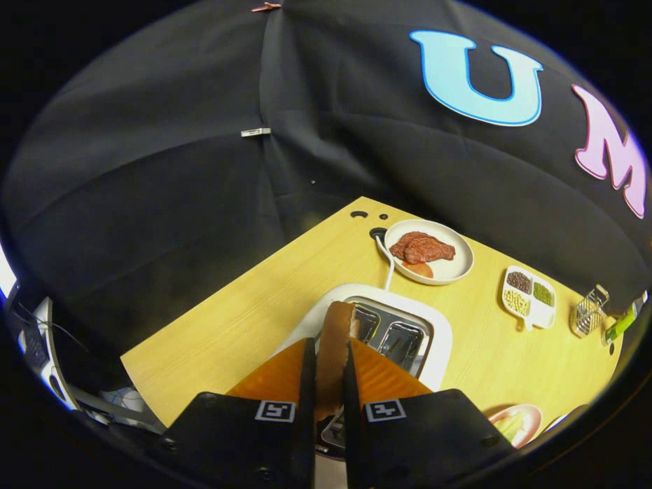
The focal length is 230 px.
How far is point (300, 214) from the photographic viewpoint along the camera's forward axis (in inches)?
34.74

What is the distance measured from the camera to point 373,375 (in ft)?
0.302

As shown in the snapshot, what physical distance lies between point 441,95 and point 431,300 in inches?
20.82

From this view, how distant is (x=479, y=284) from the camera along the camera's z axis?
386mm

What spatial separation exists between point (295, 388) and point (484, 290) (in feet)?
1.441

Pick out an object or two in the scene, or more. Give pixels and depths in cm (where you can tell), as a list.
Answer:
- plate (461, 267): 41.7 cm
- bread slice (335, 345)
- white toaster (431, 334): 15.1 cm
- bowl (517, 421)

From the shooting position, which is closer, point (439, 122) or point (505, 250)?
point (439, 122)

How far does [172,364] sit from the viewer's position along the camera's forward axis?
23.7 centimetres

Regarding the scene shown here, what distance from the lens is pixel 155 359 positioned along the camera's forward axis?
0.773 feet

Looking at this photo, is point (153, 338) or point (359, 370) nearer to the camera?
point (359, 370)

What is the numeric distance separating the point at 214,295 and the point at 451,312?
1.363ft

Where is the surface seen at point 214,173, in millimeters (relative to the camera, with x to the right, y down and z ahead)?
(-339, -251, 612)

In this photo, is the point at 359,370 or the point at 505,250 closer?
the point at 359,370

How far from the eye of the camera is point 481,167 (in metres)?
0.432

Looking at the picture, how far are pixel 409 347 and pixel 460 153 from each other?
0.530 m

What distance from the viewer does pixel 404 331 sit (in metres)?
0.158

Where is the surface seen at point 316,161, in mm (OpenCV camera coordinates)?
(-34, -317, 719)

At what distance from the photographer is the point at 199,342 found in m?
0.281
